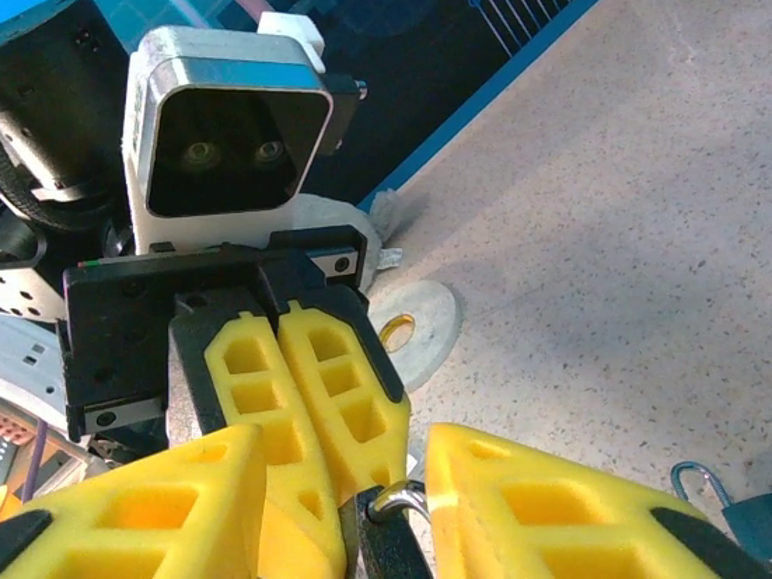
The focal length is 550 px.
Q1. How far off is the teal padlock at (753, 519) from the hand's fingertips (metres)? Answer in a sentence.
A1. Measured from the fingertips, the teal padlock at (753, 519) is 0.238 m away.

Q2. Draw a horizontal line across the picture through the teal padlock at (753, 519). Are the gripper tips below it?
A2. No.

